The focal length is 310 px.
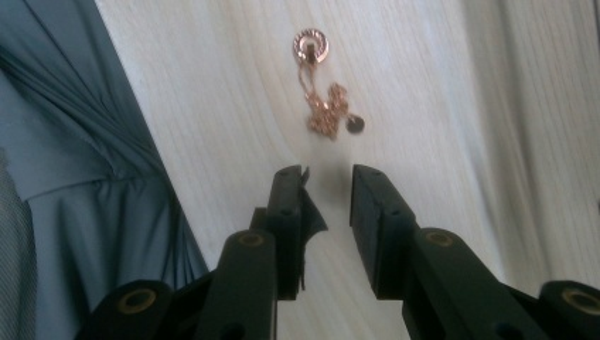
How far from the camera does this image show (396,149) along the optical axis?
11.7 cm

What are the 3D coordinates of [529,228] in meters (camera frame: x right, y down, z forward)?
(0.093, 0.023, 0.122)

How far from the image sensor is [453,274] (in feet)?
0.193

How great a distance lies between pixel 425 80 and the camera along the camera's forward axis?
4.42 inches

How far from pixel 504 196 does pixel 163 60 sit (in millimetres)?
140

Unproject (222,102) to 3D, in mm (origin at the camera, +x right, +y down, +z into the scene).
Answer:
(-28, -26, 115)

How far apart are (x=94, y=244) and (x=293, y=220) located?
0.137 m

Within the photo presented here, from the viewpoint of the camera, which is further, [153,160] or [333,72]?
[153,160]

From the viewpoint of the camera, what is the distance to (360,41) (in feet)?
0.362

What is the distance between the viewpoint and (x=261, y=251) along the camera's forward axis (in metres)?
0.067

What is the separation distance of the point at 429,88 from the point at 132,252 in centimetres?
17.6

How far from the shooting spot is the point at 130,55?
0.371 feet

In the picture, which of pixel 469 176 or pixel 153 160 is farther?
pixel 153 160

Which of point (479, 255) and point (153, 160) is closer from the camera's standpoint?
point (479, 255)

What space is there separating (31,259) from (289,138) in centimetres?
13.9

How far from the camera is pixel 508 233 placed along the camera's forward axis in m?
0.122

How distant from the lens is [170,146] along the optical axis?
118 millimetres
